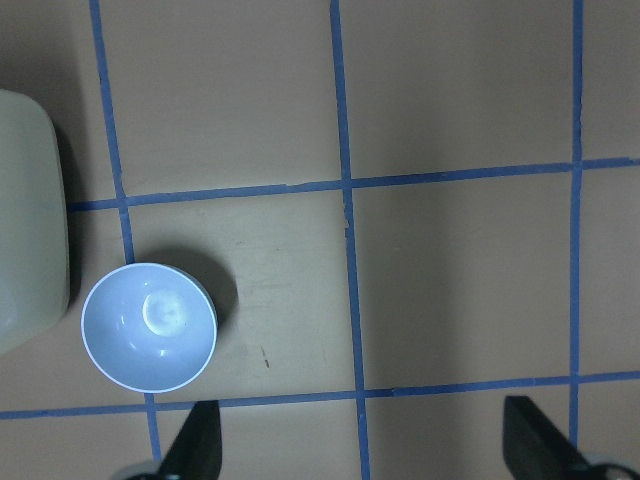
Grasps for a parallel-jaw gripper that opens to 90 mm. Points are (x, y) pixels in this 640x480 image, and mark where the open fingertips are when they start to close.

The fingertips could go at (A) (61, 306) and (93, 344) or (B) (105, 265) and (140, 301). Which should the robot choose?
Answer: B

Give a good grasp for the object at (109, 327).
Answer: [[88, 270], [156, 306]]

